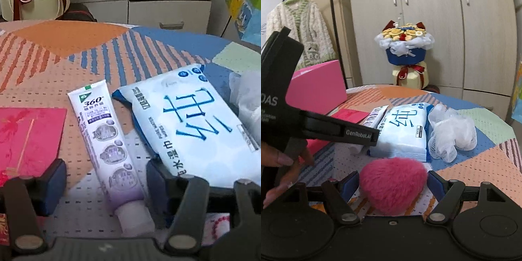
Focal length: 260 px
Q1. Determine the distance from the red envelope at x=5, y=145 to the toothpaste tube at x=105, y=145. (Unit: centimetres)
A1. about 7.1 cm

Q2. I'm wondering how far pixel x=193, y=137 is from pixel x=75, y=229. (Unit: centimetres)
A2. about 8.7 cm

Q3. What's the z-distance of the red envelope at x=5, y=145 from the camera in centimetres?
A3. about 16.8 cm

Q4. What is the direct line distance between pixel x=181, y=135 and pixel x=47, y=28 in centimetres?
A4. about 26.0 cm

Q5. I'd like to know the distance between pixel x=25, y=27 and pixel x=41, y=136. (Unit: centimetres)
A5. about 23.0 cm

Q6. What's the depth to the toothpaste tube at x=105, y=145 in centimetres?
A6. about 16.1 cm

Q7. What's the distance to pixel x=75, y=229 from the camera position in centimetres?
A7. about 13.7 cm

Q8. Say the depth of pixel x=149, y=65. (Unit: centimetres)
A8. about 26.6 cm

